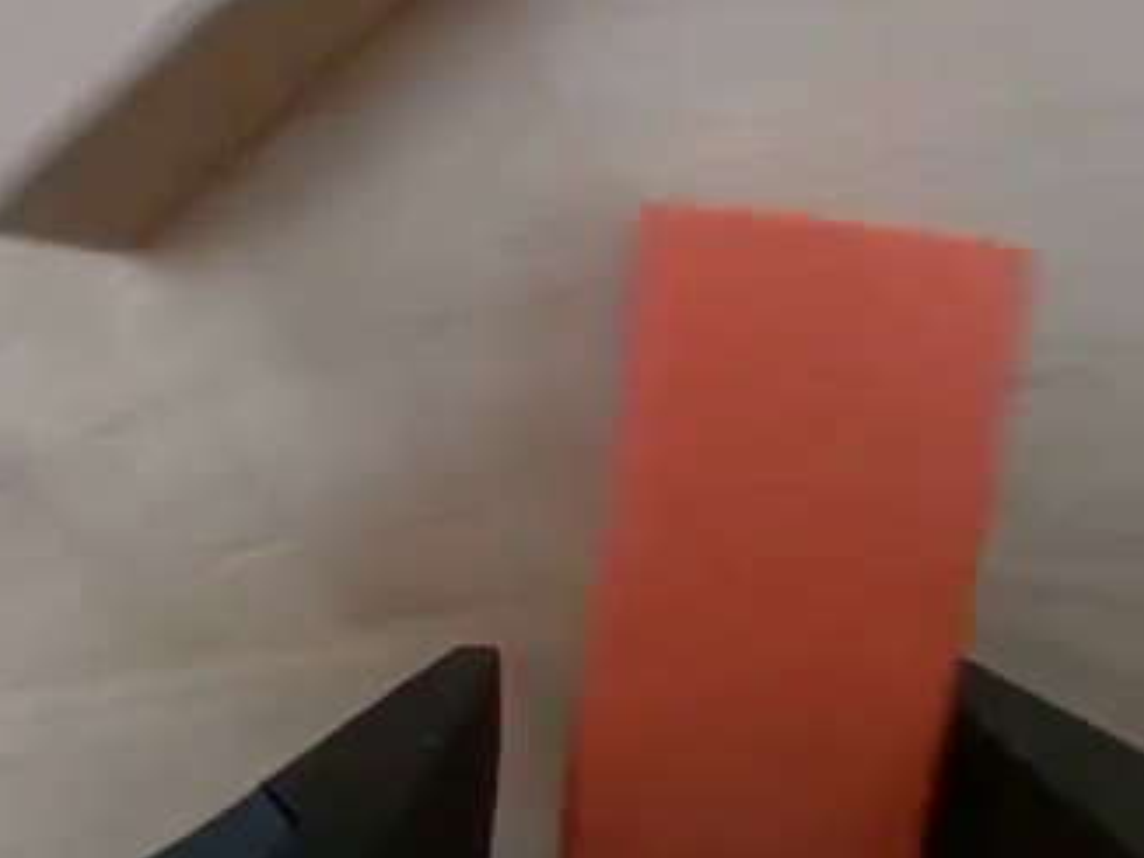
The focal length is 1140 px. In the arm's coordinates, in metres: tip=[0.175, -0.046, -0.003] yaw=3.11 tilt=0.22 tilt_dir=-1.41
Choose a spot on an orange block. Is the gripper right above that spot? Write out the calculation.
Orange block: at (830, 334)
Spot straight below the gripper: (699, 688)
Error right in the picture ≈ 0.009 m
Error up in the picture ≈ 0.033 m
Picture right, in the arm's axes = (cos(yaw), sin(yaw)) = (cos(3.11), sin(3.11)) = (-1.000, 0.032)
Picture up, in the arm's axes = (-sin(yaw), cos(yaw)) = (-0.032, -1.000)
Move = error right × picture right + error up × picture up = 0.009 × (-1.000, 0.032) + 0.033 × (-0.032, -1.000) = (-0.010, -0.033) m
Target = tip + move = (0.175, -0.046) + (-0.010, -0.033) = (0.165, -0.079) m
Distance to move = √((-0.010)² + (-0.033)²) = 0.034 m
Lined up (within 0.02 m)? 0.034 ≥ 0.02, so no
